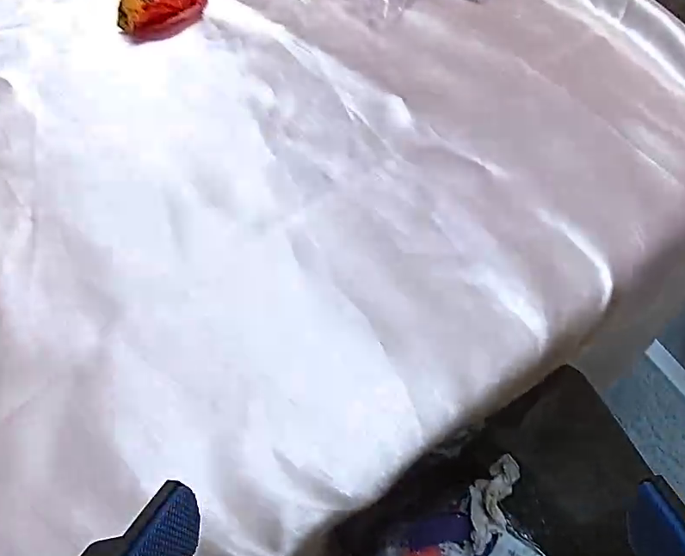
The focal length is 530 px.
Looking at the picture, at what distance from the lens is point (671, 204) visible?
0.21 m

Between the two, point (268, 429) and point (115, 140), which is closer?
point (268, 429)

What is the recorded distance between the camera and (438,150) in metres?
0.21

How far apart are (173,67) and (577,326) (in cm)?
22.4

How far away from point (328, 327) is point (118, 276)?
0.08 metres

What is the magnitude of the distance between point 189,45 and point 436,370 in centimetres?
21.4

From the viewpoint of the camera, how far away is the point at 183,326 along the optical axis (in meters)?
0.17

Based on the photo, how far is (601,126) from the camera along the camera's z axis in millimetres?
231

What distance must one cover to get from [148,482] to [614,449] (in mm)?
290

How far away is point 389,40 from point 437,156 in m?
0.09

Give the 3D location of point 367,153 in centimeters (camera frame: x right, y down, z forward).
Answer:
(0.9, -5.1, 21.3)

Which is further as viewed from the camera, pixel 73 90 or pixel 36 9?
pixel 36 9

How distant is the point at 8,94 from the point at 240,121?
0.15m

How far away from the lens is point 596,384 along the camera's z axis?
1.329ft

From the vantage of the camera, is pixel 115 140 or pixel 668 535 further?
pixel 115 140

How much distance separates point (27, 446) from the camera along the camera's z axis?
14.5cm

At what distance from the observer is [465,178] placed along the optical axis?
207 millimetres

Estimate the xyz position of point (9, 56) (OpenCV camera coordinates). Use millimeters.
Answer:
(-215, -144, 267)

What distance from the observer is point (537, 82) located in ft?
0.81

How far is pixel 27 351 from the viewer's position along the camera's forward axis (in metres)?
0.16

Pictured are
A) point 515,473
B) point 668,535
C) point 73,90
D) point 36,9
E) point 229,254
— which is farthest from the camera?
point 515,473

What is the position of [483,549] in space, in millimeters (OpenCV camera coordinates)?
(125, 249, 429)

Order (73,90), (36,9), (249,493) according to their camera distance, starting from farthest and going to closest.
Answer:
(36,9) > (73,90) > (249,493)
